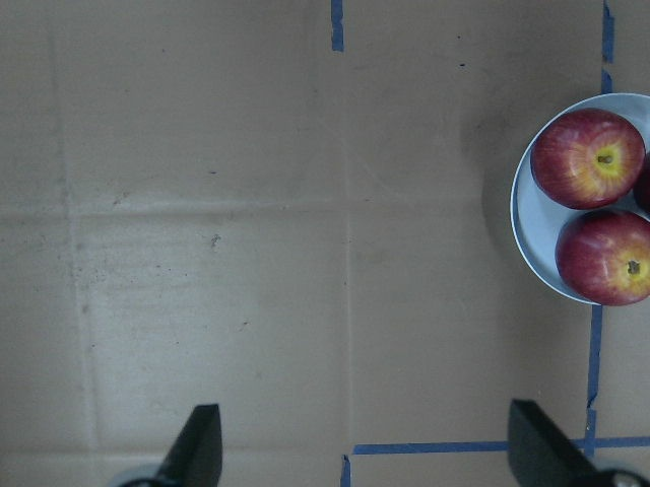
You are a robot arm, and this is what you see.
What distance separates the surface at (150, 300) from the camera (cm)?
About 43.5 centimeters.

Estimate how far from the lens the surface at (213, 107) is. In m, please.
About 0.414 meters.

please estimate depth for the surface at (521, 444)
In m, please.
About 0.135 meters.

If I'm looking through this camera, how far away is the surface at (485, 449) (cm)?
About 44.9 centimeters.

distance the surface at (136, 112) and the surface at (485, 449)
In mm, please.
About 448 millimeters.

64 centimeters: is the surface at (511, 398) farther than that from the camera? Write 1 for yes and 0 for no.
0

